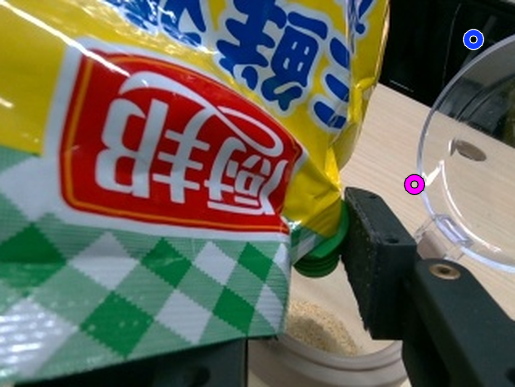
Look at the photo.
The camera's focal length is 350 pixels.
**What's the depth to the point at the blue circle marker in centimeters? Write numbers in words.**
one hundred forty-seven centimetres

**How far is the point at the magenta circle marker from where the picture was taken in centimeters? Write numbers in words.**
thirty-five centimetres

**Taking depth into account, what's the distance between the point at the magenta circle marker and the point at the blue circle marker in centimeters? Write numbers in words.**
one hundred fifty-three centimetres

